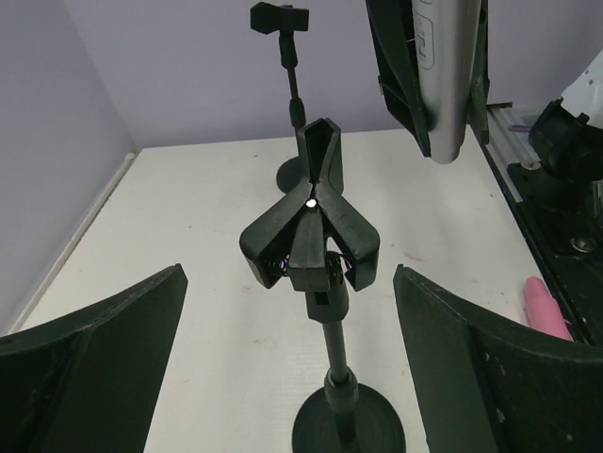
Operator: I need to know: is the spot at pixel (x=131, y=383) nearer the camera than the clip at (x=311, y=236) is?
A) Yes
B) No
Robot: A
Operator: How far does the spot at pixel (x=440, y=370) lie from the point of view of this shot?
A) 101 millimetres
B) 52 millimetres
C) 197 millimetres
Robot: A
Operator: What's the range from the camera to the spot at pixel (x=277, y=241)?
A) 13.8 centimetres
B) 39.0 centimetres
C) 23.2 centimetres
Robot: A
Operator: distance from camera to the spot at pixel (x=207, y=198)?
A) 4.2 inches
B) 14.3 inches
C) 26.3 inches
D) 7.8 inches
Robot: C
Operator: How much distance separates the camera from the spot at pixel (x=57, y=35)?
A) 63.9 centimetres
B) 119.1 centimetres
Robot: A
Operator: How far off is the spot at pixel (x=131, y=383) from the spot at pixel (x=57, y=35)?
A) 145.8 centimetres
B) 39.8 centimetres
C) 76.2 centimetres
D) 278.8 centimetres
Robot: C
